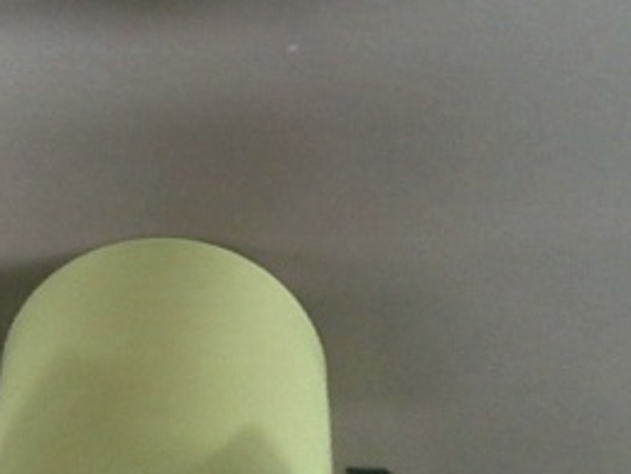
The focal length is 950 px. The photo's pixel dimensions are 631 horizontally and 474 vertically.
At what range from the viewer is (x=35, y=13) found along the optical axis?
0.619 ft

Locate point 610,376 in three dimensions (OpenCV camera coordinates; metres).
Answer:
(0.066, 0.031, 0.237)

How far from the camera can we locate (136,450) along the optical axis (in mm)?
147

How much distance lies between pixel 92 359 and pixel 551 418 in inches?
4.66

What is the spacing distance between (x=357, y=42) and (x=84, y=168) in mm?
64

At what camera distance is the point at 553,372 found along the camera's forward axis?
234 mm

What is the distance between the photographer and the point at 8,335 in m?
0.207

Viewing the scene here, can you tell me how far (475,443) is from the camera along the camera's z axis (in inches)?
9.38

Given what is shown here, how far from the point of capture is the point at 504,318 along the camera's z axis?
22.8 centimetres

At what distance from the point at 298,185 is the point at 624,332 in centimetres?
8.2

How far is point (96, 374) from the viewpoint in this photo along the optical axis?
16.4 centimetres

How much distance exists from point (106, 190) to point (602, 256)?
110 mm

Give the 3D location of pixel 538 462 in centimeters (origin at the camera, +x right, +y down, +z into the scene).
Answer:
(5.1, 5.2, 24.2)

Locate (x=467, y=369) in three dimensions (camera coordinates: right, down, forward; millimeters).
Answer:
(33, 30, 231)

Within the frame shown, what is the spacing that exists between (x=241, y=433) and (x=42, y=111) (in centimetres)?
8.3

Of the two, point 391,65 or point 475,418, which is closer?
point 391,65

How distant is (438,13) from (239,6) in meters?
0.041

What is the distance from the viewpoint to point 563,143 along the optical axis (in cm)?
21.5

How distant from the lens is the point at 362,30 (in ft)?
0.657

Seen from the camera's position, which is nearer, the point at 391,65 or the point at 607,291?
the point at 391,65
